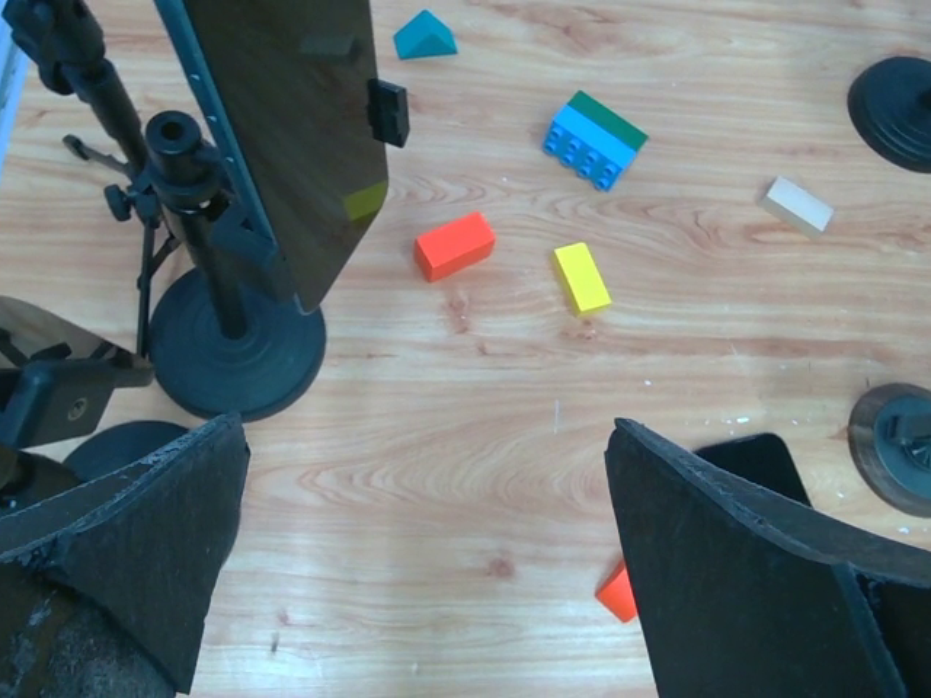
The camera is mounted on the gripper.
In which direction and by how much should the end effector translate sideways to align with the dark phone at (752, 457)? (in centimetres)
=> 21.4cm right.
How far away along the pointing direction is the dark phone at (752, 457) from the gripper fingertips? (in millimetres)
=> About 128mm.
